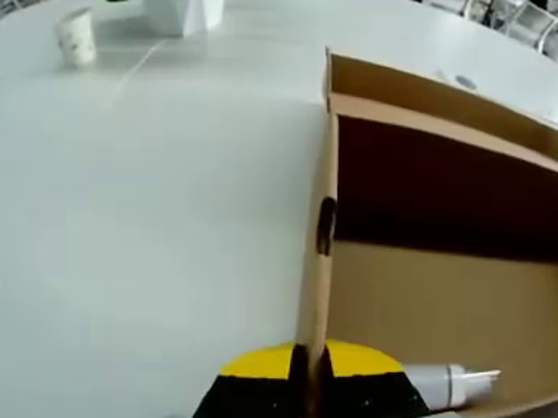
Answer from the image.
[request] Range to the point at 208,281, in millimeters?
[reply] 200 mm
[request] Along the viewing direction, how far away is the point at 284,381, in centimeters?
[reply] 8.1 cm
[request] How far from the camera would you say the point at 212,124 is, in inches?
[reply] 11.7 in
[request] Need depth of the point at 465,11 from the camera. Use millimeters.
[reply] 1935 mm
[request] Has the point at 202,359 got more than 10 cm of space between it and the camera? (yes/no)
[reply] yes
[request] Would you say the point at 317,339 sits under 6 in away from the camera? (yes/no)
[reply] yes
